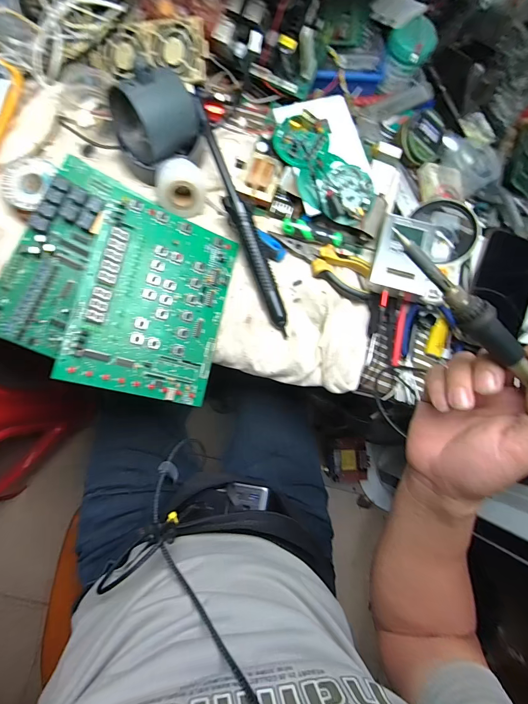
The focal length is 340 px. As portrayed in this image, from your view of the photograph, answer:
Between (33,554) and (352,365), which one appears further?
(33,554)

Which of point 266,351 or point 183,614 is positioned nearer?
point 183,614

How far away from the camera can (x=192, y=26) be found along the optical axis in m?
0.415

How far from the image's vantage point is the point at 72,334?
35.4 centimetres

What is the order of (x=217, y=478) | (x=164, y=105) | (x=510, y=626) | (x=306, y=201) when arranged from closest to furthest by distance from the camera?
(x=164, y=105)
(x=306, y=201)
(x=217, y=478)
(x=510, y=626)

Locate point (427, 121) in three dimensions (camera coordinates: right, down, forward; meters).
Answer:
(0.225, -0.317, 0.468)

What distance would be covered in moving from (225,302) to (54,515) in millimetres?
906

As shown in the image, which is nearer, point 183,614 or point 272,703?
point 272,703

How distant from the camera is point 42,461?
92.4 centimetres

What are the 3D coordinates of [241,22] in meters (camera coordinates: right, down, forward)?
(-0.027, -0.395, 0.408)

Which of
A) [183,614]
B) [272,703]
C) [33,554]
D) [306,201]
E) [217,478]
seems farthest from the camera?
[33,554]

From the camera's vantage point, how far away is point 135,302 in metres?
0.385

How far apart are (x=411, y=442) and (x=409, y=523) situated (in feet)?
0.267

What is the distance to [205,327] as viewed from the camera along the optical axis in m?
0.427

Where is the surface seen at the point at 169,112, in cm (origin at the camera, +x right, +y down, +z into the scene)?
(-10.6, -26.9, 38.3)

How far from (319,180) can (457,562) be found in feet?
1.448

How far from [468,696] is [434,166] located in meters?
0.581

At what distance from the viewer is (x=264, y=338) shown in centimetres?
44.7

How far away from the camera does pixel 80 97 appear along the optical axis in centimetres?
44.8

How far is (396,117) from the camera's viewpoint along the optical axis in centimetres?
49.3

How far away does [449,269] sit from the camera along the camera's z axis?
448 millimetres

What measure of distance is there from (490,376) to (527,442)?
48 millimetres

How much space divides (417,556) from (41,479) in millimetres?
998
